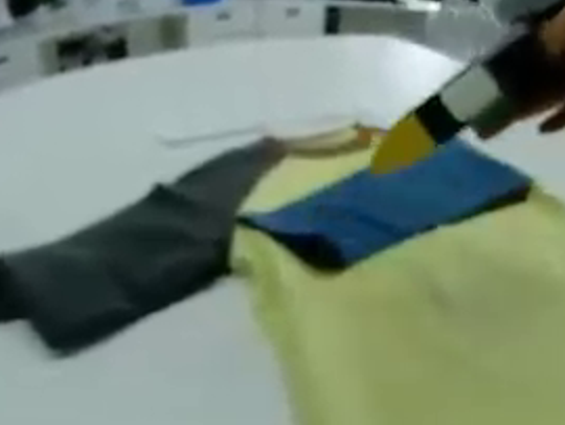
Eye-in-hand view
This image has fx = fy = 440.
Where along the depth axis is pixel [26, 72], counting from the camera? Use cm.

approx. 187.7cm

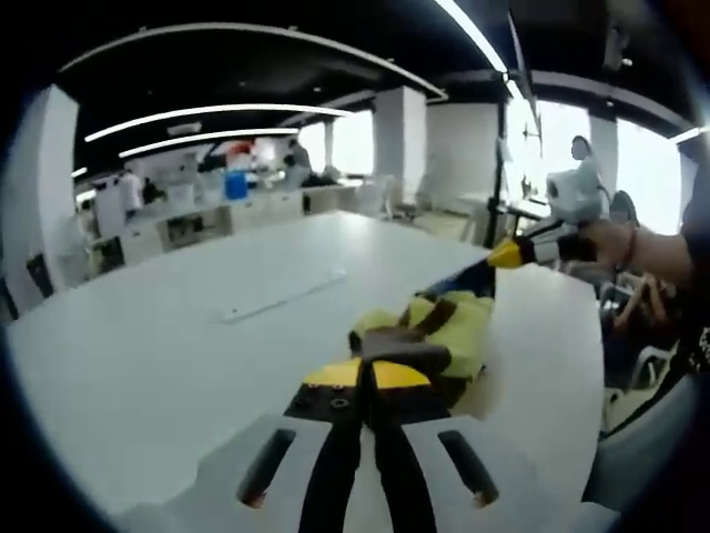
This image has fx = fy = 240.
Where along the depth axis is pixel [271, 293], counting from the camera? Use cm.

approx. 45.4cm

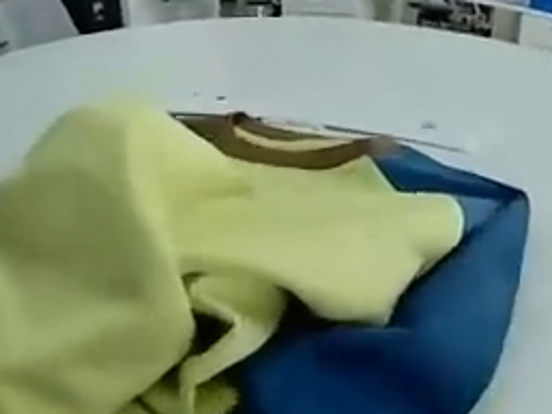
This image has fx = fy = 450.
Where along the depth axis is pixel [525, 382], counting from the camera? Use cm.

approx. 14.6cm

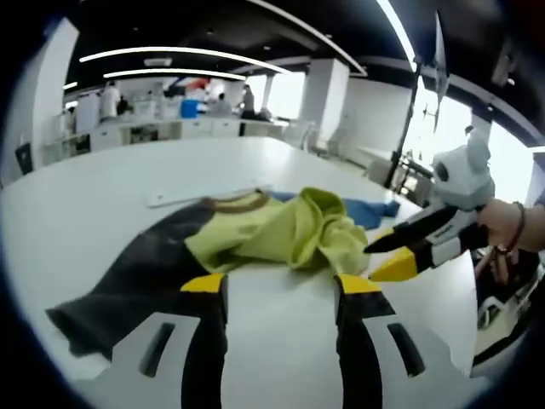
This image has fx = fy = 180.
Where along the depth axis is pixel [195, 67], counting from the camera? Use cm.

approx. 450.3cm

